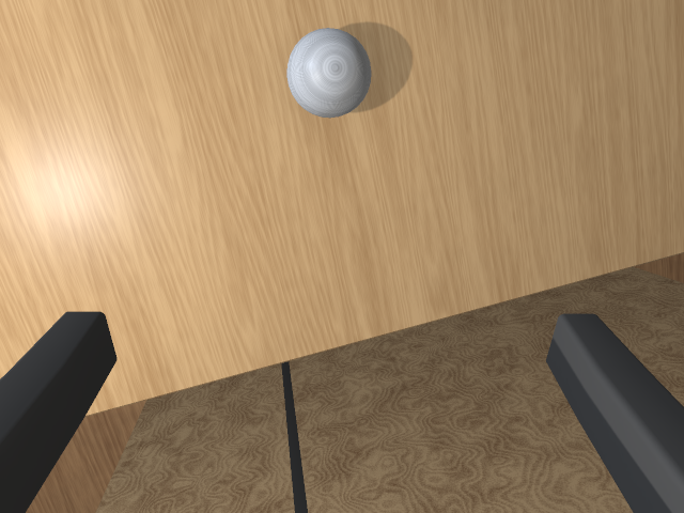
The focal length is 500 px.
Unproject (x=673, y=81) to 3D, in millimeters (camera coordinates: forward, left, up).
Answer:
(478, -317, 167)

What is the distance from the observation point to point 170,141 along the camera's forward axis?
0.420 m

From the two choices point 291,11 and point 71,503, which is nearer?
point 291,11

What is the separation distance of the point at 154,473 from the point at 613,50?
856 millimetres

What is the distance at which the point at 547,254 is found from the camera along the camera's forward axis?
496 mm

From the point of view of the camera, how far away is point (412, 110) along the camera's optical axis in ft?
1.461

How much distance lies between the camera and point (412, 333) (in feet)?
3.659

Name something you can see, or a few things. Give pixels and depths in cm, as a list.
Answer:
- ball (328, 73): 36.4 cm

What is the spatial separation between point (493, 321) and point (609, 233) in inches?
24.04

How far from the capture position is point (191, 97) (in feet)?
1.362

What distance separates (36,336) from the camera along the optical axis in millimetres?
436

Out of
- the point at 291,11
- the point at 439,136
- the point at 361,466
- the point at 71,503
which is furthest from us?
the point at 71,503

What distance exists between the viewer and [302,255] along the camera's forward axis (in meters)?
0.458

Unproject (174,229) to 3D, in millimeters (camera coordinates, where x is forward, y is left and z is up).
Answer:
(435, 146, 24)

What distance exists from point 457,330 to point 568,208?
626 millimetres

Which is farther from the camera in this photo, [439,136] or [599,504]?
[599,504]

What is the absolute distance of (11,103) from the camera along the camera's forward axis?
1.297 feet

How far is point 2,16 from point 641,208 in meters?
0.588
